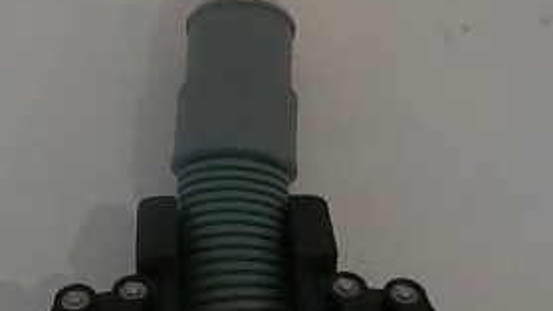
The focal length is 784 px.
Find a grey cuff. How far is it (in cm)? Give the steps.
Pixel: (236, 84)
Endpoints: (180, 83), (293, 89)
Size in the image = √((293 - 180)² + (89 - 83)²) = 113 px
Actual size ≈ 2.6 cm
Depth = focal length · actual size / size in the image = 784 · 2.6 / 113 = 18.0 cm
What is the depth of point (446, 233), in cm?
19.1
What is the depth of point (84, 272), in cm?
19.1
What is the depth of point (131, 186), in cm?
20.1
